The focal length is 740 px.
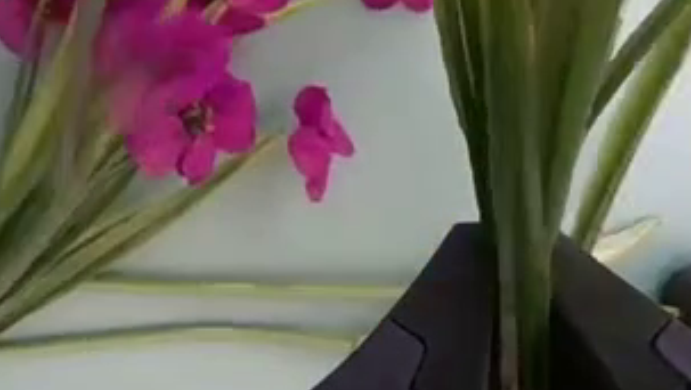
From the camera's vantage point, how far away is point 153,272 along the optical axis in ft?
0.81

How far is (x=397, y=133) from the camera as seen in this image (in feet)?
0.84

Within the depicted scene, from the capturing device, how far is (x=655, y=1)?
26.8 centimetres

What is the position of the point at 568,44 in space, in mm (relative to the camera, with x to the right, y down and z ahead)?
(28, -19, 88)

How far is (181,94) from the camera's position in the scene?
19.8 cm

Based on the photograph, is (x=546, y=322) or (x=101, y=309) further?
(x=101, y=309)

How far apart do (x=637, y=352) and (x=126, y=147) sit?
0.16 m

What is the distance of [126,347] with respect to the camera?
0.25 m

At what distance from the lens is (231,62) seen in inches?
9.30

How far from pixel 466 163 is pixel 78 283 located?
130 mm

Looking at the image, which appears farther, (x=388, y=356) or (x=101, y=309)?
(x=101, y=309)

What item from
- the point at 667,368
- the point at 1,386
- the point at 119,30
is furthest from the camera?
the point at 1,386

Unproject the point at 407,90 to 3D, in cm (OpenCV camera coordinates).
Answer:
(2.2, -3.6, 25.2)

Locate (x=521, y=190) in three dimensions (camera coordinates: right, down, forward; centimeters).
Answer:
(2.2, -0.1, 9.0)

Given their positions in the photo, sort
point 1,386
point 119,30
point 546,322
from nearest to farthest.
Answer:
point 546,322
point 119,30
point 1,386

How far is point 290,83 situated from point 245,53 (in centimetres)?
1.7

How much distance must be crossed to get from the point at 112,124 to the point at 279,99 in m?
0.06

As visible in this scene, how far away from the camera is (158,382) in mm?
254

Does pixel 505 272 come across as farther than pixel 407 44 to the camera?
No

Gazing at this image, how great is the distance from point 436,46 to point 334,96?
0.04 meters

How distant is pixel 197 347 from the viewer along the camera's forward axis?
25.4 centimetres

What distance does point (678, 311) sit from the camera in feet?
0.93
